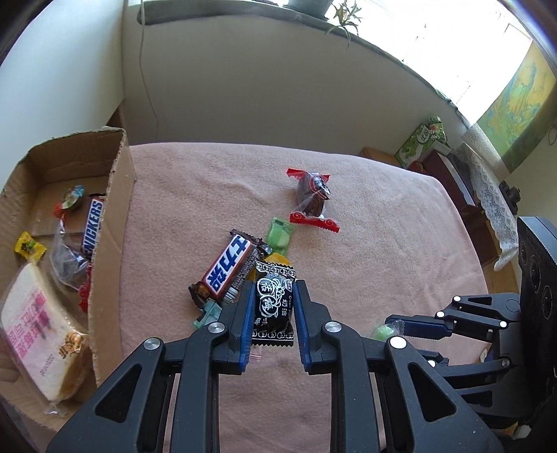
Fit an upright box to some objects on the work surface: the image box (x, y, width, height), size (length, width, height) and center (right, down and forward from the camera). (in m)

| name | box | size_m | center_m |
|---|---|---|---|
| red clear snack packet | [287, 168, 52, 64] | [0.068, 0.065, 0.035] | [0.041, -0.030, 0.232] |

